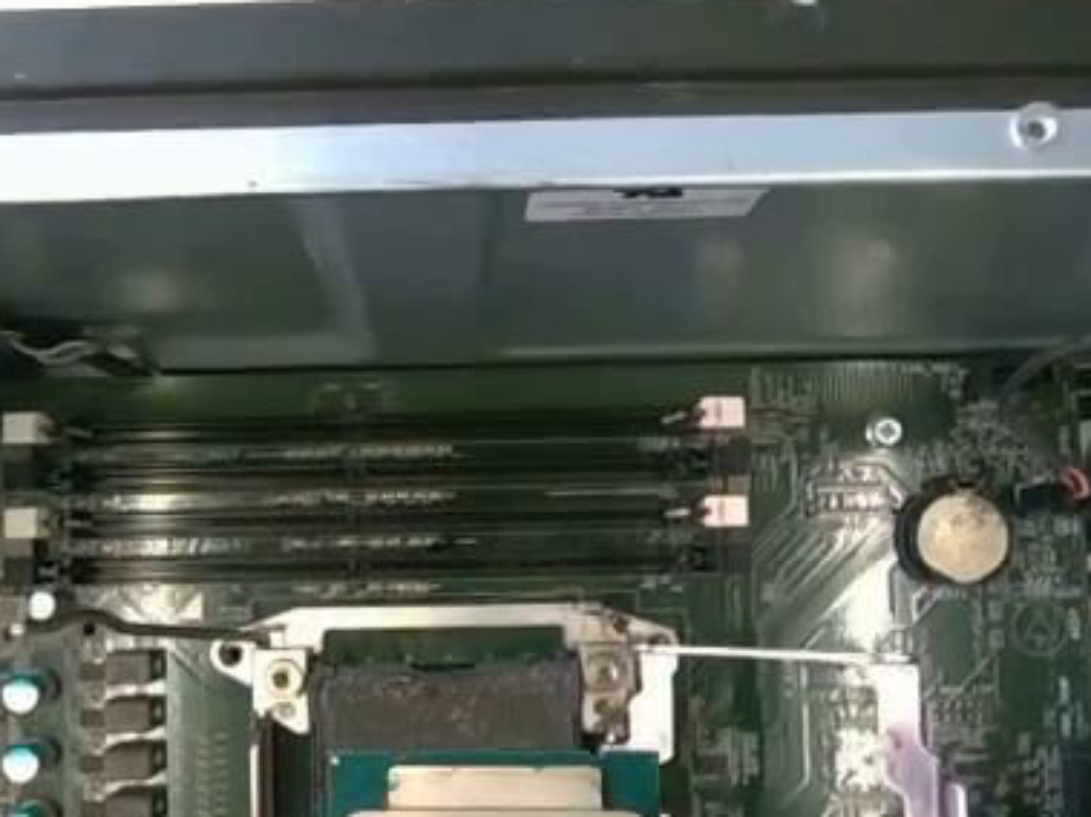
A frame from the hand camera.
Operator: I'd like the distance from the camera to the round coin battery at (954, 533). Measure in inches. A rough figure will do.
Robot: ~10 inches
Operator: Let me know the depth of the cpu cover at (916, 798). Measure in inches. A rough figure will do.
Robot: ~8 inches
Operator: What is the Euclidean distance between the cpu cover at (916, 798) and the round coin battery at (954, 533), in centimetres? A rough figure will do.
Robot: ~7 centimetres
